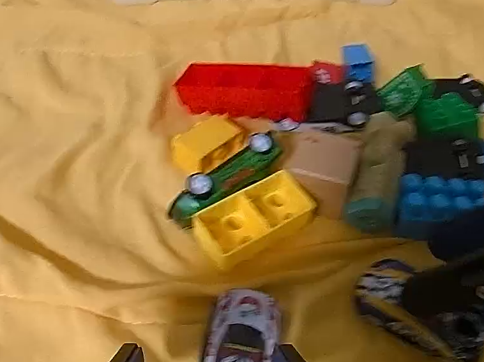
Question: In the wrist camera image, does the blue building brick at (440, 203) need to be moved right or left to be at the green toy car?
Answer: left

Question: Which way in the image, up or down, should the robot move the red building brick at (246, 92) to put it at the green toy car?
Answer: down

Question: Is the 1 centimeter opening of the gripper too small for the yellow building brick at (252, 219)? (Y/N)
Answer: Y

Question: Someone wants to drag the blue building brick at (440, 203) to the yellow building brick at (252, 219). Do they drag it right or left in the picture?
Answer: left

